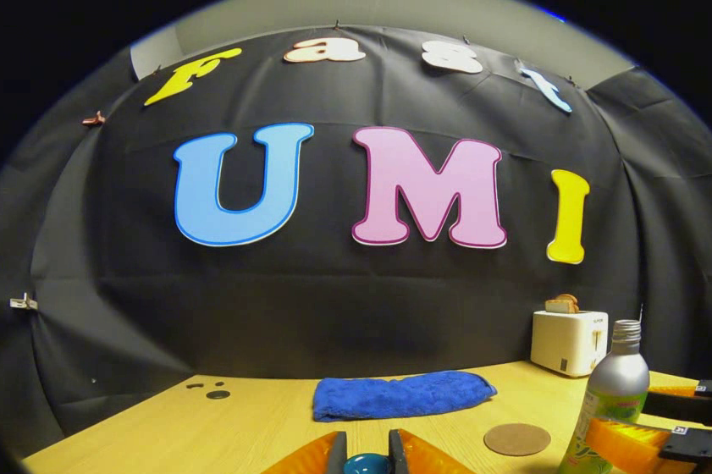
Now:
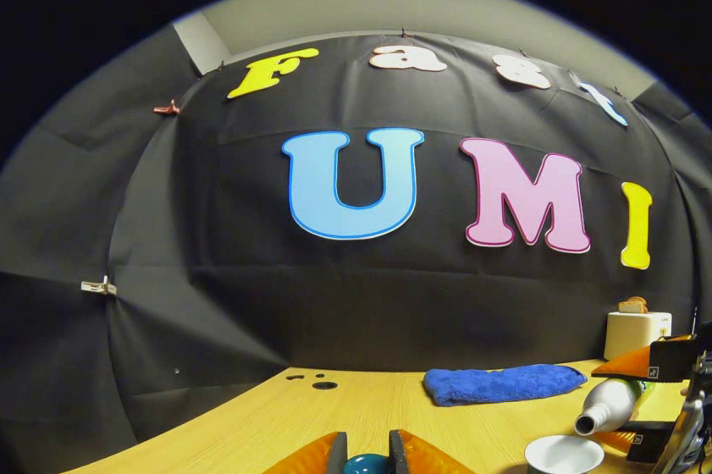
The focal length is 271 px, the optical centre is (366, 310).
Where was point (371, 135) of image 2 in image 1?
[258, 134]
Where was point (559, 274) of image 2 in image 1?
[469, 272]
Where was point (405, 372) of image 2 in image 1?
[305, 380]
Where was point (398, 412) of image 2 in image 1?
[274, 426]
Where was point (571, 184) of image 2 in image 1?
[486, 171]
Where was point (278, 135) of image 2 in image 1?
[174, 140]
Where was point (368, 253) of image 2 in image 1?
[252, 258]
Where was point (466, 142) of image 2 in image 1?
[360, 132]
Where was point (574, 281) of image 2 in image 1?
[488, 279]
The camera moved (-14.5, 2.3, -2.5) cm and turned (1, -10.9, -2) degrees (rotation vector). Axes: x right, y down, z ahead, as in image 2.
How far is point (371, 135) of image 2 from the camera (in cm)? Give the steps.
Same point in image 1: (258, 134)
Lens distortion: too large to triangulate
Depth by eye ≈ 53.0 cm
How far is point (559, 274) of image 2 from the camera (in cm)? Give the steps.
Same point in image 1: (469, 272)
Lens distortion: too large to triangulate
Depth by eye ≈ 56.4 cm
